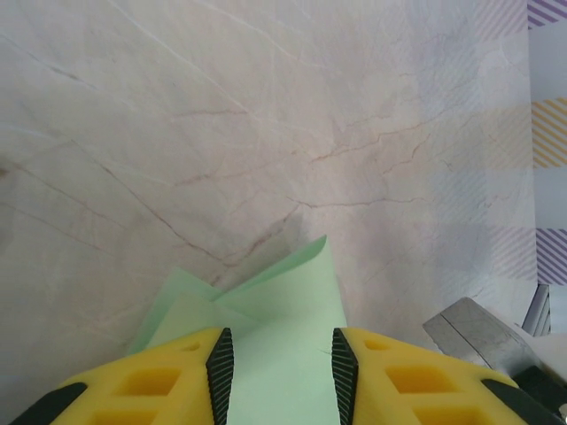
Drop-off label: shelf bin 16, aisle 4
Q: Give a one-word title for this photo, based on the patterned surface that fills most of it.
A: Marble
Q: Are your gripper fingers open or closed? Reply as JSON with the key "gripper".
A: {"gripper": "open"}
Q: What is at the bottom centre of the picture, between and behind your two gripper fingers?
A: Pale green paper
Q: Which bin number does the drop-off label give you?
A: Bin 16
